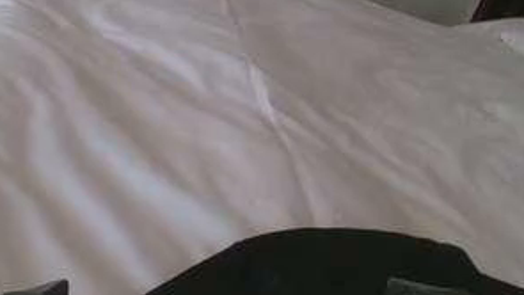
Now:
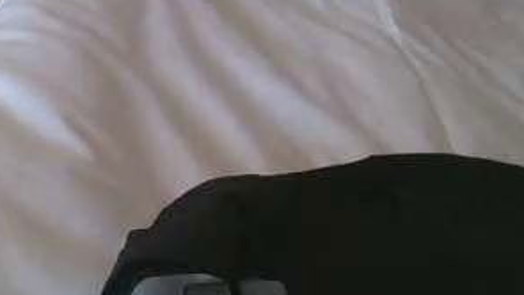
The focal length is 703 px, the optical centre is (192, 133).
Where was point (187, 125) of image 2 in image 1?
[66, 229]
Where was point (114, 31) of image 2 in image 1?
out of view
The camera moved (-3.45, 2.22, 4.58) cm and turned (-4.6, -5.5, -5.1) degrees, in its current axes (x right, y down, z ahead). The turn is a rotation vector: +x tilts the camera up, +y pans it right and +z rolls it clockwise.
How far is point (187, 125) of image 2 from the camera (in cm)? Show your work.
Match in image 1: (66, 229)
Lens distortion: small
Without the rotation = (66, 229) rotated by (4.6, 5.5, 5.1) degrees = (130, 163)
Shift in x = 130 - 187 = -57 px
Pixels from centre = 130 - 192 = -62 px
Depth = (focal length · move right - pixels from centre · move ahead) / shift = (703 · (-3.45) - (-62) · 4.58) / (-57) = (-2425.35 - (-283.96)) / (-57) = -2141.39 / (-57) = 37.6 cm
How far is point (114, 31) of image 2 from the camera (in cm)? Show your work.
Match in image 1: out of view, so can't triangulate
Depth by eye ≈ 43.0 cm
